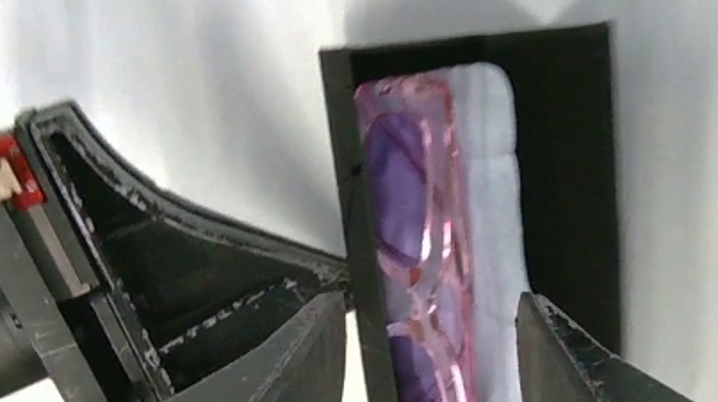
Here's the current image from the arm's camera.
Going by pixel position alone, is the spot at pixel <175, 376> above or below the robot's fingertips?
below

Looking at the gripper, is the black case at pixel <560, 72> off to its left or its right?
right

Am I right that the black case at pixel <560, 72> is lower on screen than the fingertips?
no

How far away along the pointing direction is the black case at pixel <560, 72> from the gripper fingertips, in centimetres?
8.9 centimetres

